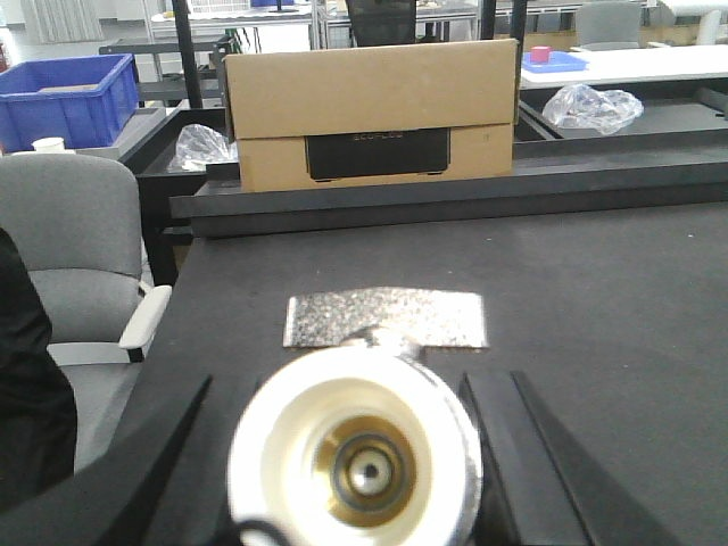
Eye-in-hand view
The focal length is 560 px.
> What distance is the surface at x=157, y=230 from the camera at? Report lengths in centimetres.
144.3
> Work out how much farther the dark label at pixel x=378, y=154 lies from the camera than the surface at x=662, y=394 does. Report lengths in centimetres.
33.4
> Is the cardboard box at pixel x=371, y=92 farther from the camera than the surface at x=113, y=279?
nope
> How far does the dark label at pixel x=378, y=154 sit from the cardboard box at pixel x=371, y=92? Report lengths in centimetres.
9.9
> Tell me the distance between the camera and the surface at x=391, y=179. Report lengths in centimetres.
93.9
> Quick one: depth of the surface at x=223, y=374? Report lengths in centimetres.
64.7
